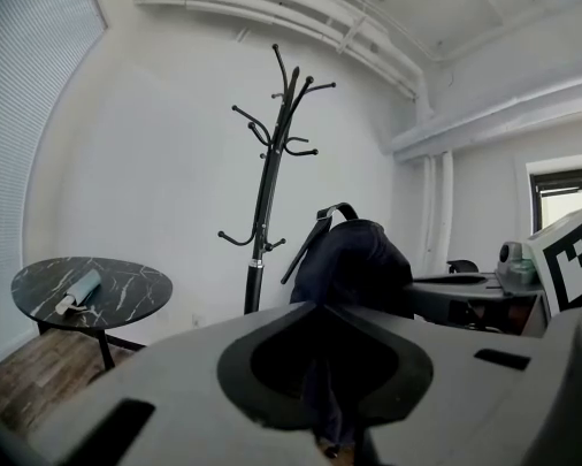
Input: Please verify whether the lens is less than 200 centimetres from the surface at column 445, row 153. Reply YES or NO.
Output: YES
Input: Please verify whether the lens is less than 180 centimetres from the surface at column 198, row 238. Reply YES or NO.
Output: YES
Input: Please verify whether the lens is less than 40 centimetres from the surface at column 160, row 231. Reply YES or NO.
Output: NO
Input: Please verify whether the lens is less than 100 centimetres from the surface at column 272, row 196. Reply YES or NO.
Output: YES
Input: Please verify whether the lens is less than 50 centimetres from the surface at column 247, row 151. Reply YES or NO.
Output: NO
